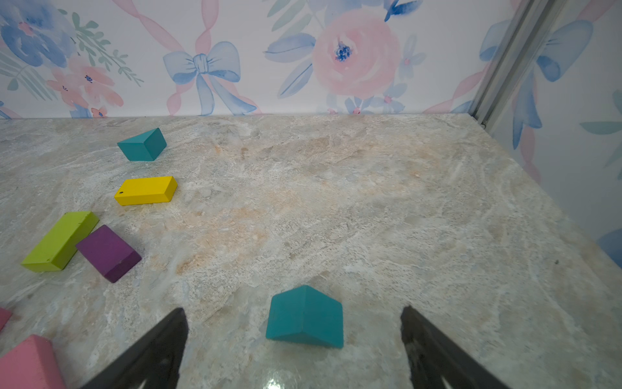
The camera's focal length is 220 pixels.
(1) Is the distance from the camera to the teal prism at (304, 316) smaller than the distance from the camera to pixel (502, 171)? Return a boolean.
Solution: true
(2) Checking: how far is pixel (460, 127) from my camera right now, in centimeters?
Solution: It's about 34.6cm away.
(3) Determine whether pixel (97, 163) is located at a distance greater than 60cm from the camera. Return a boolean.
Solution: false
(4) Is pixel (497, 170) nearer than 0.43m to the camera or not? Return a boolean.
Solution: true
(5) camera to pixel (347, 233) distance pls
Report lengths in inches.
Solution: 8.7in from the camera.
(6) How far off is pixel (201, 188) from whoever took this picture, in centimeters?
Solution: About 28.1cm.
